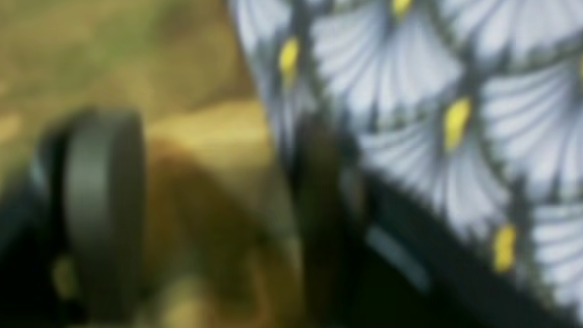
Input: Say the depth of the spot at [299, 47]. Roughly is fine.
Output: I'd say 0.11 m.
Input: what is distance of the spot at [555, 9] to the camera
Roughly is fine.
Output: I'd estimate 0.11 m.
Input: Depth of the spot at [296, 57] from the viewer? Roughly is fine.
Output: Around 0.11 m.
